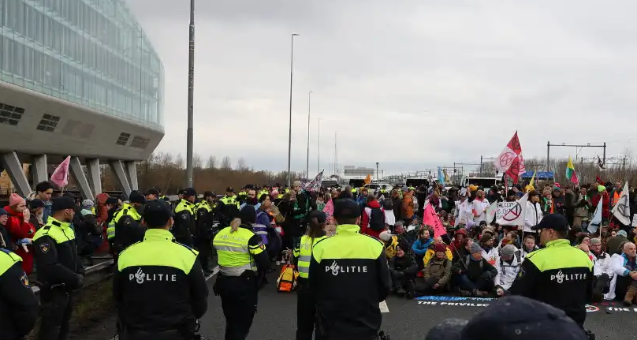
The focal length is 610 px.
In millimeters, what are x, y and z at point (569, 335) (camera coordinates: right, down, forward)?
(580, 383, 1361)

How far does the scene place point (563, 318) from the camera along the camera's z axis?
1421 mm

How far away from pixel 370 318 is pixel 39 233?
11.7ft

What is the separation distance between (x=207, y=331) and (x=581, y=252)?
5456 millimetres

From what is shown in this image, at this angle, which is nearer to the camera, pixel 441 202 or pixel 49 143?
pixel 441 202

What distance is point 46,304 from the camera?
6301 mm

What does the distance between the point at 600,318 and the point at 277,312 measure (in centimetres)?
533

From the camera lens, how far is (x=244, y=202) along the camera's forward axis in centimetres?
1670

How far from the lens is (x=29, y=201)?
10.1 m

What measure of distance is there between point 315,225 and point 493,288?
6.31 meters

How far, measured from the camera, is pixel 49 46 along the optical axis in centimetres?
4430

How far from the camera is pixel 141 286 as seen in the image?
451cm

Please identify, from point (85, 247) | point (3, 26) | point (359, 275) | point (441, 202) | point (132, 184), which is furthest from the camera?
point (132, 184)

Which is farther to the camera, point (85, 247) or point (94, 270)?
point (85, 247)

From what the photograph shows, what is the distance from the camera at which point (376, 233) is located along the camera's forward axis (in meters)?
9.39

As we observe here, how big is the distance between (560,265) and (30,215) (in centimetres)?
790

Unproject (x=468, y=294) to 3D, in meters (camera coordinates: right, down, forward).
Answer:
(3.03, 2.52, 12.05)

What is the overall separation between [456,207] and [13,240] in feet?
47.3

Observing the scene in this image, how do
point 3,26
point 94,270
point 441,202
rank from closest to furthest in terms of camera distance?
point 94,270 < point 441,202 < point 3,26

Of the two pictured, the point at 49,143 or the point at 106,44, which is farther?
the point at 106,44

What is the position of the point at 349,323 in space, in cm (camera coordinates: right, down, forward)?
(25, 124, 489)

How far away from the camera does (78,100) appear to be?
47881mm

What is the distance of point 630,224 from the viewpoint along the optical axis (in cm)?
1567
